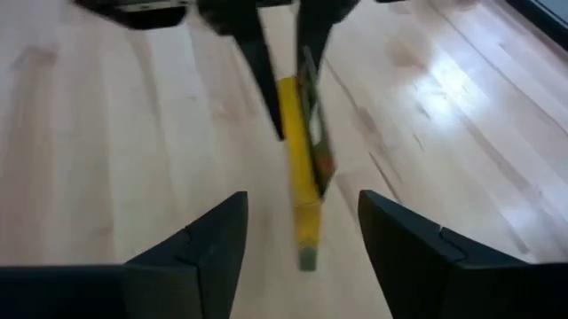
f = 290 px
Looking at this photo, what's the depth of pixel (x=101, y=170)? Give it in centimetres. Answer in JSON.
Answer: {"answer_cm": 23.5}
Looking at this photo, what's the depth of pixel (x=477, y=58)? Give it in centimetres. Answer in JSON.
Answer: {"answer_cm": 36.7}
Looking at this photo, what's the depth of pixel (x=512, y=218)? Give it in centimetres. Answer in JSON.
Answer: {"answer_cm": 25.1}
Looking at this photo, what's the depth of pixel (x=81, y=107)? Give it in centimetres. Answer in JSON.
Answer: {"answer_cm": 26.4}
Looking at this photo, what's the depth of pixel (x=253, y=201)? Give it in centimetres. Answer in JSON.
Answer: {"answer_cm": 23.6}
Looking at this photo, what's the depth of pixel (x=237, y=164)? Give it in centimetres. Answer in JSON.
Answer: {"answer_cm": 25.1}
